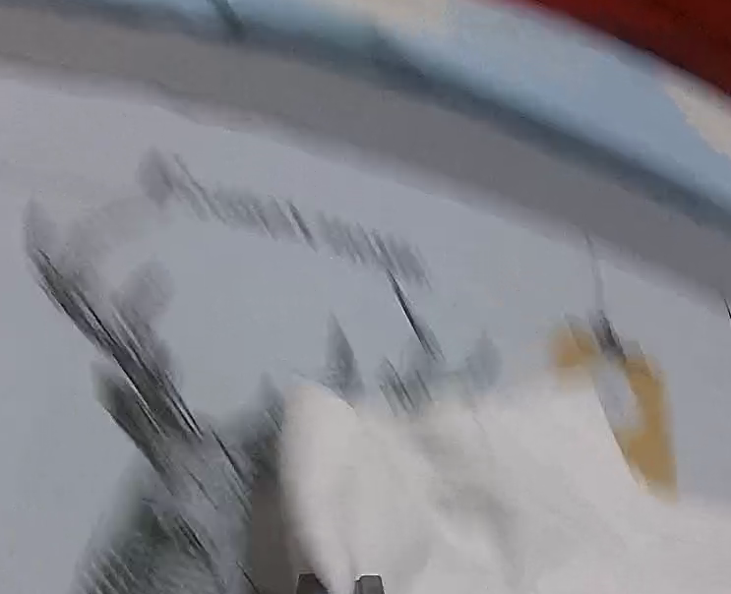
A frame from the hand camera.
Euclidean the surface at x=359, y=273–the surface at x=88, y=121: 6.0 inches
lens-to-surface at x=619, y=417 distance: 11.7 inches
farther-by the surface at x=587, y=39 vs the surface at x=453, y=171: 6.4 inches
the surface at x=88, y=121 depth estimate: 13.0 inches
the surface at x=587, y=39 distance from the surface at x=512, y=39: 3.5 inches
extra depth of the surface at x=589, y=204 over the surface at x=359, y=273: 4.1 inches
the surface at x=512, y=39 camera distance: 19.8 inches
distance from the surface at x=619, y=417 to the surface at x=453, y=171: 6.3 inches
